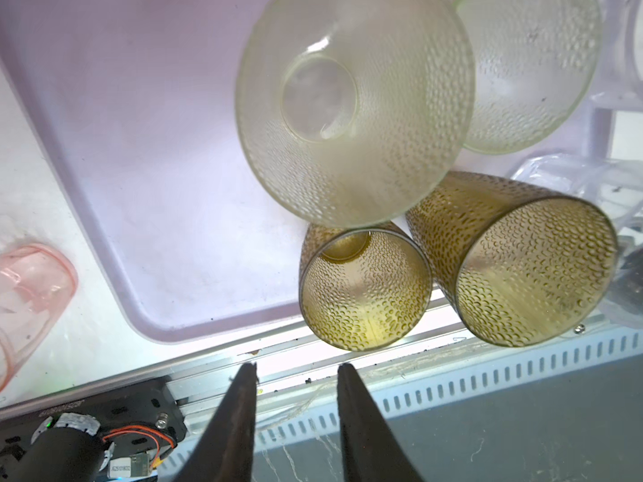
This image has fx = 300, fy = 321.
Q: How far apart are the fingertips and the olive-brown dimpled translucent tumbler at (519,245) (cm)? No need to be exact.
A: 17
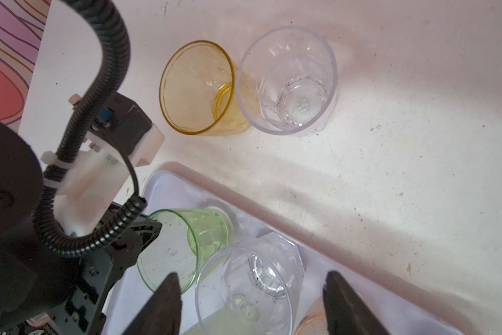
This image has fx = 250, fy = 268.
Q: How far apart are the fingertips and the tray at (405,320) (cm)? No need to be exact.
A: 22
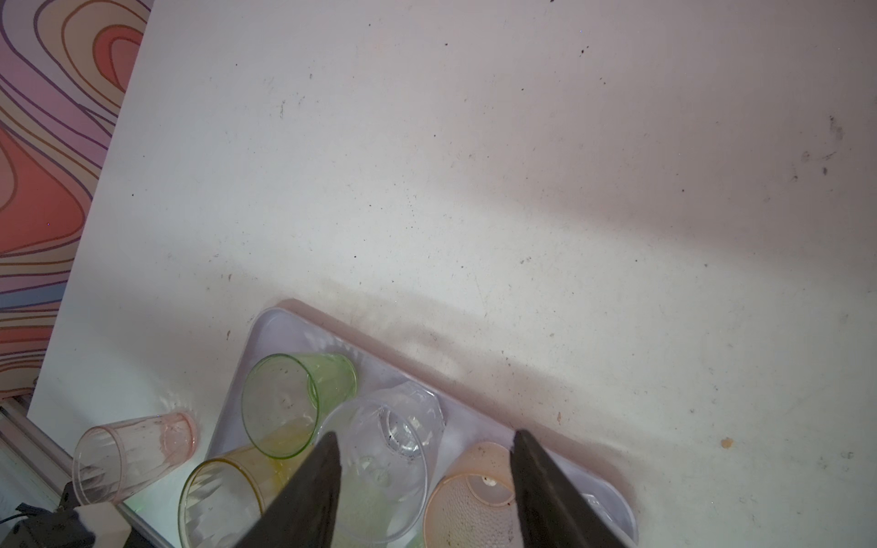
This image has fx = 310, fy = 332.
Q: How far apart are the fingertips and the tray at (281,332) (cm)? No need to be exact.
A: 29
